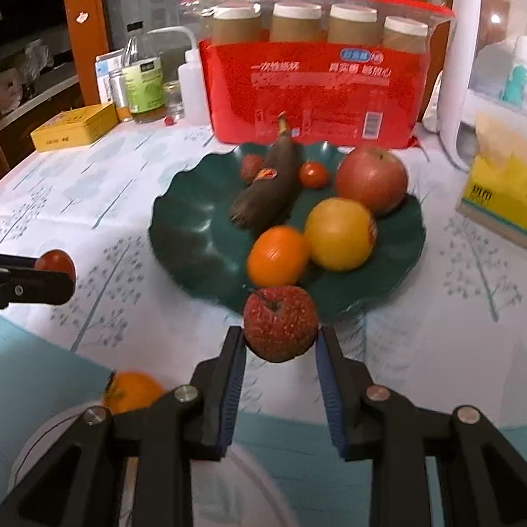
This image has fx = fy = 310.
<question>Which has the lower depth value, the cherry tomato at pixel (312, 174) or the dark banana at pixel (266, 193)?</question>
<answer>dark banana</answer>
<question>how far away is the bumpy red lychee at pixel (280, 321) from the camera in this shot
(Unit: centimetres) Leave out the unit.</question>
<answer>11.5</answer>
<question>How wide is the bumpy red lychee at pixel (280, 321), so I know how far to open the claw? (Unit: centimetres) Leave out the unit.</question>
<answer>3.1</answer>
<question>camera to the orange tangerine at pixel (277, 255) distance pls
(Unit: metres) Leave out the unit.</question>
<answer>0.197</answer>
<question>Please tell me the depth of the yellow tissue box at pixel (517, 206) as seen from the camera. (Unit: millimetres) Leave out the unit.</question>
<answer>240</answer>
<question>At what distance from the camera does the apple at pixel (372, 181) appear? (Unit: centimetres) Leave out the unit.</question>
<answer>24.3</answer>
